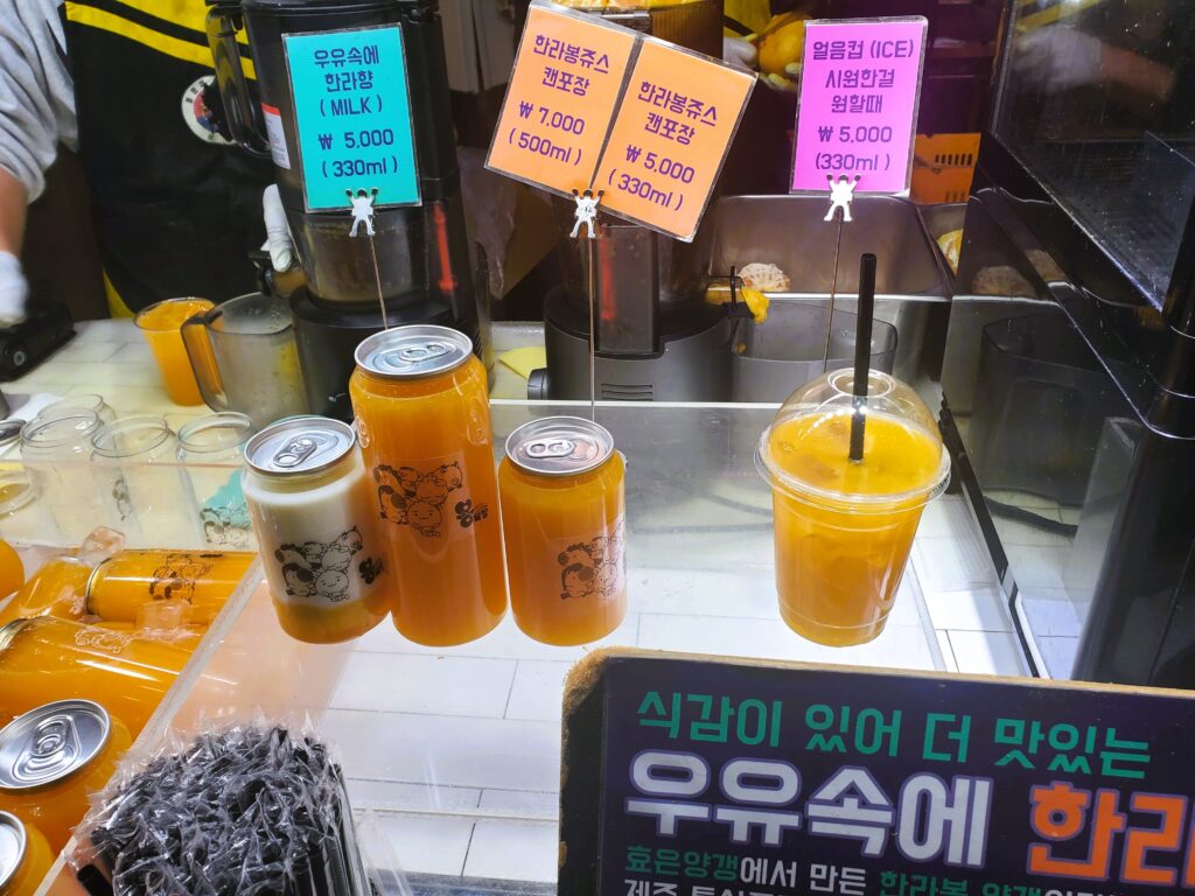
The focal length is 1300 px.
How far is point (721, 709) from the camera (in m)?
0.543
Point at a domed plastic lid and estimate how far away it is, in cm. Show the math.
Position in the image: (827, 445)
Endpoints: (760, 438), (949, 454)
Apparent size = √((949 − 760)² + (454 − 438)²) = 190 px
Real size ≈ 10.3 cm
Distance from the camera = focal length × real size ÷ apparent size = 1300 × 10.3 ÷ 190 = 70.5 cm
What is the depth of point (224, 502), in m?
0.904
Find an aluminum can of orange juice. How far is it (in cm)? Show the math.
Position in the image: (433, 481)
Endpoints: (409, 328), (456, 643)
Apparent size = √((456 − 409)² + (643 − 328)²) = 318 px
Real size ≈ 16.8 cm
Distance from the camera = focal length × real size ÷ apparent size = 1300 × 16.8 ÷ 318 = 68.7 cm
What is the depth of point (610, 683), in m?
0.546
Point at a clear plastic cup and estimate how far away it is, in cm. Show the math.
Position in the image: (847, 502)
Endpoints: (829, 643), (872, 370)
Apparent size = √((872 − 829)² + (643 − 370)²) = 276 px
Real size ≈ 15.1 cm
Distance from the camera = focal length × real size ÷ apparent size = 1300 × 15.1 ÷ 276 = 71.1 cm
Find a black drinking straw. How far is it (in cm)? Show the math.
Position in the image: (862, 350)
Endpoints: (855, 462), (867, 252)
Apparent size = √((867 − 855)² + (462 − 252)²) = 210 px
Real size ≈ 10.6 cm
Distance from the camera = focal length × real size ÷ apparent size = 1300 × 10.6 ÷ 210 = 65.6 cm
